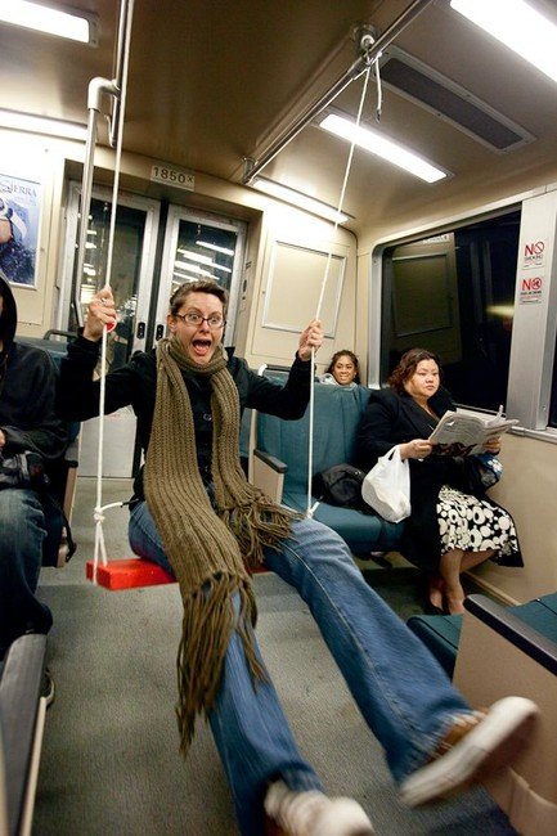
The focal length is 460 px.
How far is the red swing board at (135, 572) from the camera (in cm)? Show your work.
Endpoints: (87, 578), (168, 572)
True size ≈ 22.6 cm
Apparent size = √((168 − 87)² + (578 − 572)²) = 81 px
Depth = focal length × true size ÷ apparent size = 460 × 22.6 ÷ 81 = 128.3 cm
